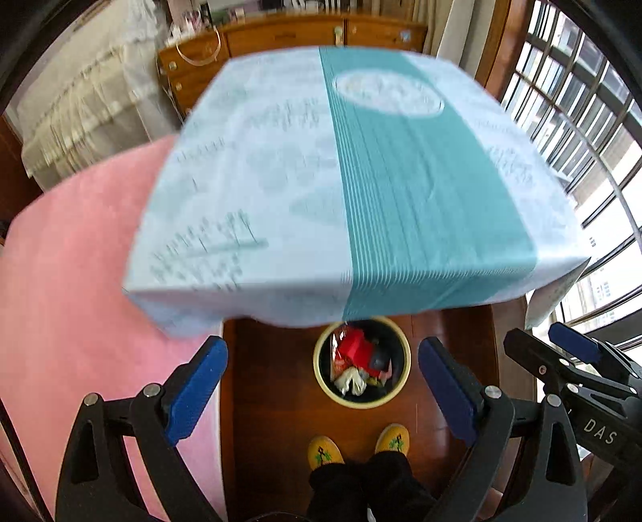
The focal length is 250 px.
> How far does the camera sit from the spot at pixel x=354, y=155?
about 26.4 cm
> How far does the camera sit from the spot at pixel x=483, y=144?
about 28.3 cm
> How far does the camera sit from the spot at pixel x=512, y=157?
about 27.7 cm
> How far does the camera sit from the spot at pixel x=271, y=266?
about 21.1 cm
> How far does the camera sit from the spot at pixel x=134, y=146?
about 93.9 cm
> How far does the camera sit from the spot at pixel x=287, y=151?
about 27.0 cm
